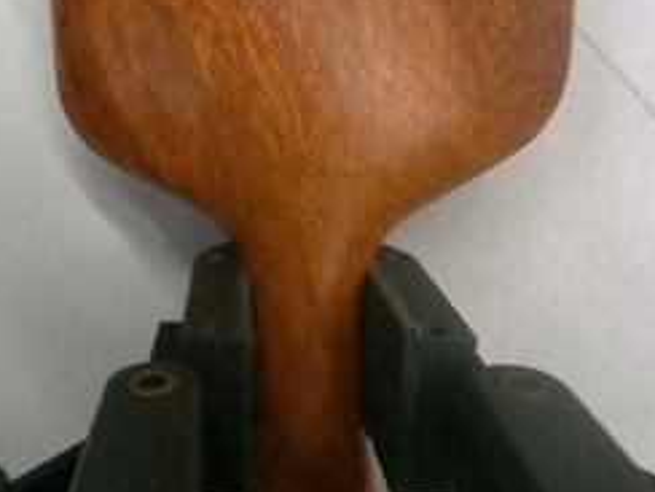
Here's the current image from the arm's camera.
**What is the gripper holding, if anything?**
The handle of a wooden utensil-like object

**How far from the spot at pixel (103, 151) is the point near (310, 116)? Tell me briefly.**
29mm

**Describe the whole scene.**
A smooth, reddish-brown wooden object with a wide end and a narrow handle extends up from the bottom of the view. Dark gripper jaws sit on either side of its handle. Behind it is a plain, pale grey surface with a thin dark line at the upper right.

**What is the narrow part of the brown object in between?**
The two dark gripper jaws

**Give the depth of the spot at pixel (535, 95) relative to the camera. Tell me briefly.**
88mm, roughly.

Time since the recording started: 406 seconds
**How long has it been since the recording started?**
406 seconds

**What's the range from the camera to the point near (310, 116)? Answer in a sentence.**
I'd estimate 79mm.

